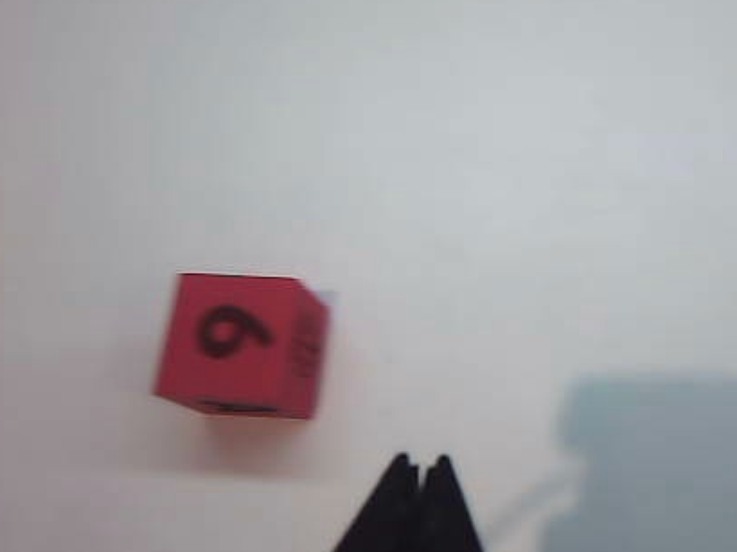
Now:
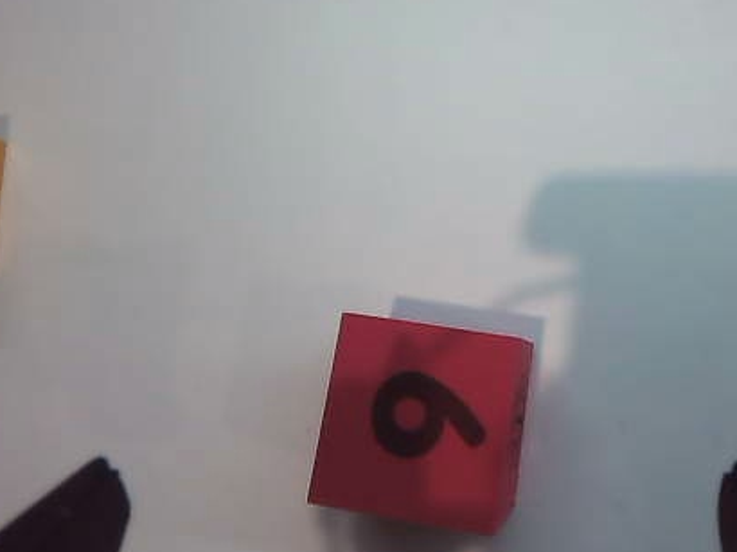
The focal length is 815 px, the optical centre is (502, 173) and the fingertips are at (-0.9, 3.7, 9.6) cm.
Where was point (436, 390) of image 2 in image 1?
[240, 314]
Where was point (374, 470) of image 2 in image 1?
[199, 369]
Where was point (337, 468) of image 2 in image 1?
[174, 371]
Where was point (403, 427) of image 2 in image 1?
[218, 339]
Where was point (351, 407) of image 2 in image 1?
[184, 331]
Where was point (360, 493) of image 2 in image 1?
[190, 384]
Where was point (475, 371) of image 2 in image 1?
[267, 300]
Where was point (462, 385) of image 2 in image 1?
[259, 310]
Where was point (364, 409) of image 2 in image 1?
[192, 331]
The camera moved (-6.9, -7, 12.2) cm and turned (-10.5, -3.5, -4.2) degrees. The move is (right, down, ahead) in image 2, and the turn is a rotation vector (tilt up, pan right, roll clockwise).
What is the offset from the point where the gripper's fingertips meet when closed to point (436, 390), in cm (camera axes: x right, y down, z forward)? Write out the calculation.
Match in image 1: (240, 314)
Lens distortion: small
Without the rotation = (240, 314) rotated by (10.5, 3.5, 4.2) degrees = (293, 145)
Parallax in y = 145 − 390 = -245 px
Pixels from centre = 145 − 173 = -28 px
Depth = (focal length × move down − pixels from centre × move ahead) / parallax = (815 × (-7) − (-28) × 12.2) / (-245) = (-5705 − (-341.6)) / (-245) = -5363.4 / (-245) = 21.9 cm
Right of the camera = (x − centre x) × depth / focal length = (436 − 502) × 21.9 / 815 = -1.8 cm
Down from the camera = (y − centre y) × depth / focal length = (390 − 173) × 21.9 / 815 = 5.8 cm
From the fingertips = (right, down, depth) − fingertips = (-1.8, 5.8, 21.9) − (-0.9, 3.7, 9.6) = (-0.9, 2.1, 12.3) cm
Between the fingers? no
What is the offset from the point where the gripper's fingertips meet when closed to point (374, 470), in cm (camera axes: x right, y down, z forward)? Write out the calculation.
Match in image 1: (199, 369)
Lens distortion: small
Without the rotation = (199, 369) rotated by (10.5, 3.5, 4.2) degrees = (253, 194)
Parallax in y = 194 − 470 = -276 px
Pixels from centre = 194 − 173 = 21 px
Depth = (focal length × move down − pixels from centre × move ahead) / parallax = (815 × (-7) − 21 × 12.2) / (-276) = (-5705 − 256.2) / (-276) = -5961.2 / (-276) = 21.6 cm
Right of the camera = (x − centre x) × depth / focal length = (374 − 502) × 21.6 / 815 = -3.4 cm
Down from the camera = (y − centre y) × depth / focal length = (470 − 173) × 21.6 / 815 = 7.9 cm
From the fingertips = (right, down, depth) − fingertips = (-3.4, 7.9, 21.6) − (-0.9, 3.7, 9.6) = (-2.5, 4.2, 12.0) cm
Between the fingers? no
